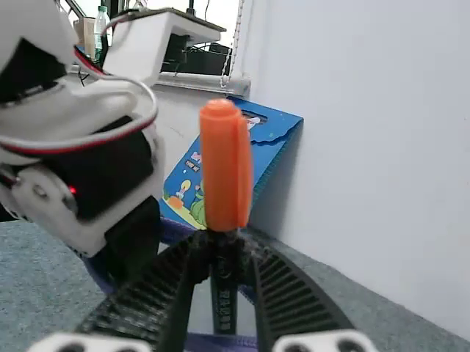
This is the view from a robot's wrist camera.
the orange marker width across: 18 mm
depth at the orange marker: 107 mm
